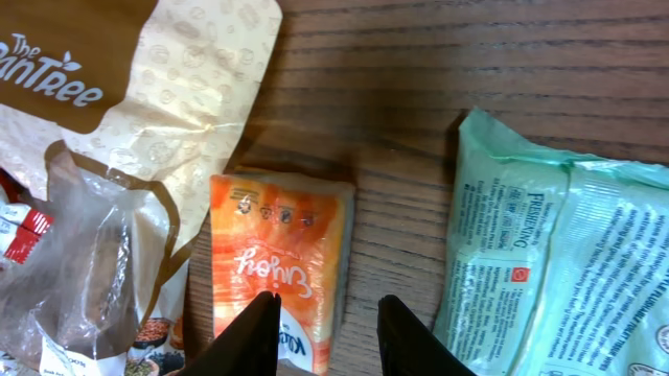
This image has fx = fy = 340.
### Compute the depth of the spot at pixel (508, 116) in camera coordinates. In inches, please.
roughly 4.6 in

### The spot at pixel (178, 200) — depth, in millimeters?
roughly 141 mm

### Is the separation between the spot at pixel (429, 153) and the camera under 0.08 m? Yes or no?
no

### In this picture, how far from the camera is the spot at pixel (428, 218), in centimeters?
roughly 13.3 cm

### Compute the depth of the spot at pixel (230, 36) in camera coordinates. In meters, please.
roughly 0.114 m

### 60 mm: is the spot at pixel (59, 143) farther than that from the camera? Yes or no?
yes

